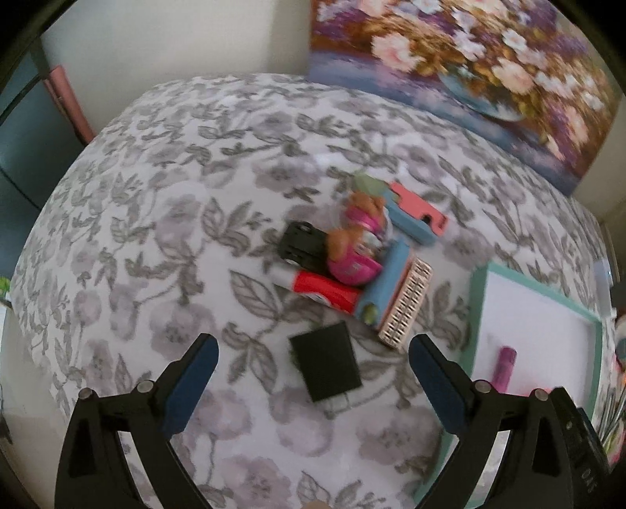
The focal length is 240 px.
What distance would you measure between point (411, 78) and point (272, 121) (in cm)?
24.6

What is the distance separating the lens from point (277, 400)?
0.167 meters

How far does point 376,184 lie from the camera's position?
0.750ft

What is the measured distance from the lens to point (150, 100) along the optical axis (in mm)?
383

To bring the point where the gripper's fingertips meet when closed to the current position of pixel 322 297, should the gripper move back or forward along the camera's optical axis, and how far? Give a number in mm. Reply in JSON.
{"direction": "forward", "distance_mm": 48}

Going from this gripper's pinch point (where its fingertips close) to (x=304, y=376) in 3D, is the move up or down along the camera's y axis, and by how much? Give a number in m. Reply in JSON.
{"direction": "down", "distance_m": 0.039}

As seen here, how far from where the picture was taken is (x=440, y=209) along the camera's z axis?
233 millimetres

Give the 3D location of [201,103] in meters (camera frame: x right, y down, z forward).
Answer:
(-0.207, -0.309, 0.336)

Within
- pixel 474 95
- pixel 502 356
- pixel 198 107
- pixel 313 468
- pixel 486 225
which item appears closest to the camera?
pixel 313 468

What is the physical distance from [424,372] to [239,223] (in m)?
0.205

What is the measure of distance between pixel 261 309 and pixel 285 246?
5.7 cm

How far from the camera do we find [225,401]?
16.6 cm

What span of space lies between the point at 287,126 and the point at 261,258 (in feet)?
0.663

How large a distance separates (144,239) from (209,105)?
0.284 meters

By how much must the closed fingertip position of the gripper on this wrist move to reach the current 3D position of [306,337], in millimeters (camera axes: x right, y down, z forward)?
(-3, 12, 31)

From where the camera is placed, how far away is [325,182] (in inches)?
9.71

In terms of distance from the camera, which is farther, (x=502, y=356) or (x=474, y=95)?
(x=474, y=95)

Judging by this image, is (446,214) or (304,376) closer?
(304,376)

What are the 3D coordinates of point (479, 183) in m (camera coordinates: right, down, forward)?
(0.227, -0.117, 0.253)

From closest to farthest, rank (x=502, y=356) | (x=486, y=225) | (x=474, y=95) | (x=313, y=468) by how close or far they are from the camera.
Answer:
(x=313, y=468) < (x=502, y=356) < (x=486, y=225) < (x=474, y=95)

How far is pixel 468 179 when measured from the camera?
0.255 m

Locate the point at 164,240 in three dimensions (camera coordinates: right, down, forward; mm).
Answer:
(-158, -31, 222)

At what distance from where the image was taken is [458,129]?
0.303m

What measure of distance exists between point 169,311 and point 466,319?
277 millimetres

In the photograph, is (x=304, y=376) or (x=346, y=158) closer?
(x=304, y=376)

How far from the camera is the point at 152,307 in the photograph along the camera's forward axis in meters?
0.195

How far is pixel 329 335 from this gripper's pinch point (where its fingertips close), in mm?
35
